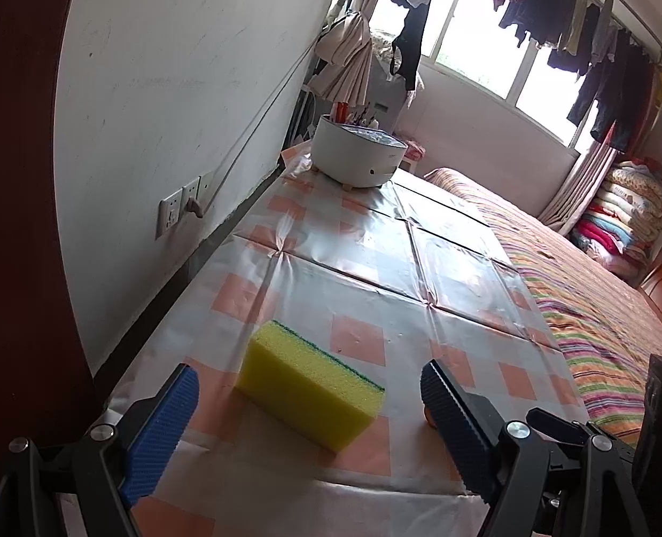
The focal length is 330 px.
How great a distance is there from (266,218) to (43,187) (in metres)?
0.332

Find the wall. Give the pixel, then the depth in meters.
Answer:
[182, 91], 0.483 meters

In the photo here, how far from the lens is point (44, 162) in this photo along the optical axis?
11.0cm

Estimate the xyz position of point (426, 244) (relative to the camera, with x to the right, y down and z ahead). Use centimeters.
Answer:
(17.2, -4.3, 57.7)

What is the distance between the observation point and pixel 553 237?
1325 millimetres

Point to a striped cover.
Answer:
(593, 320)

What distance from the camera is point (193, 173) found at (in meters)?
0.695

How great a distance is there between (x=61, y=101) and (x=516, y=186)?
3133mm

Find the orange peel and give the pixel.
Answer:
(429, 417)

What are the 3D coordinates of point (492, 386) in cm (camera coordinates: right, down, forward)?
(18.9, 13.4, 32.9)

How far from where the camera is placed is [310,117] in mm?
1976

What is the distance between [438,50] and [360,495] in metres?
2.830

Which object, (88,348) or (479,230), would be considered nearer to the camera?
(88,348)

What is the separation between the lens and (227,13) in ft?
1.554

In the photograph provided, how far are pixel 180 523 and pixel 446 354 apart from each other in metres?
0.309

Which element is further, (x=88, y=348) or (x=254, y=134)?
(x=254, y=134)

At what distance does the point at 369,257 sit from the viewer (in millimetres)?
462

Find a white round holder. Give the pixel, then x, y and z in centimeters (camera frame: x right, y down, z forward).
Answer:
(358, 152), at (5.5, -22.4, 60.5)

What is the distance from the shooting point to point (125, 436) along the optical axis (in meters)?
0.068

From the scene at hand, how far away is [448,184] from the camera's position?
136.6cm

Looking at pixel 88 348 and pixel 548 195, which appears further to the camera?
pixel 548 195
